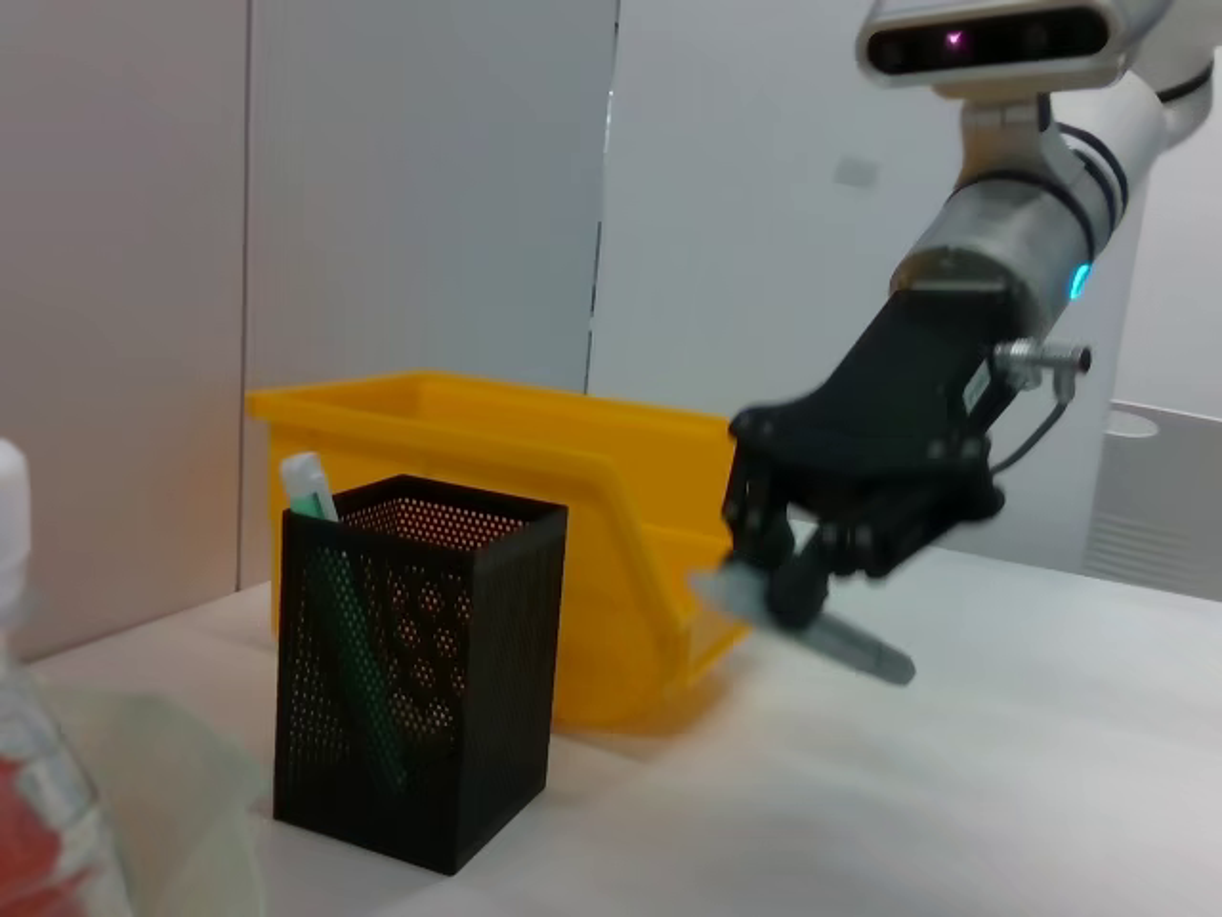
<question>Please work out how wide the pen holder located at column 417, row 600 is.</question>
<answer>3.8 in</answer>
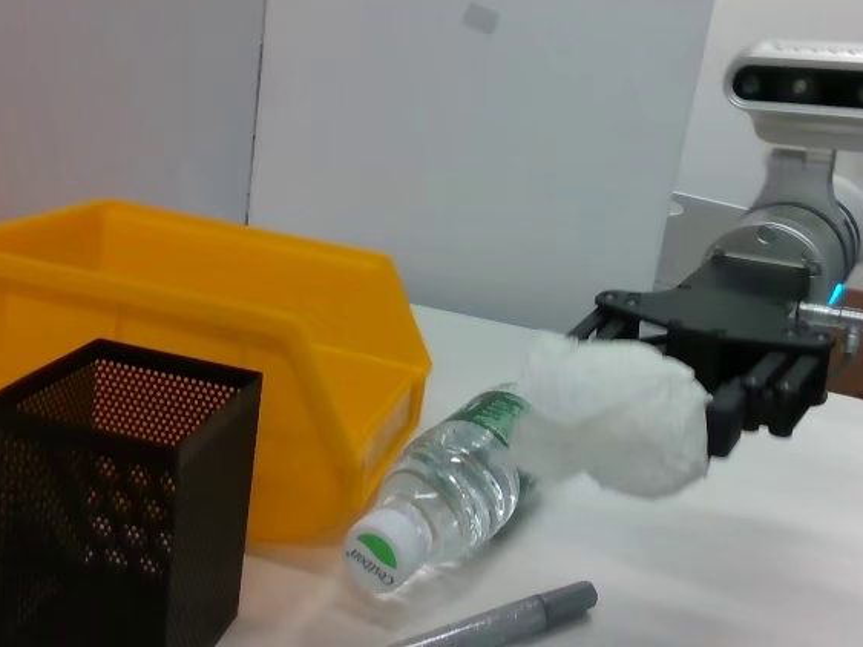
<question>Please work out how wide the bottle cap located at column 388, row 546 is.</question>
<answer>1.3 in</answer>
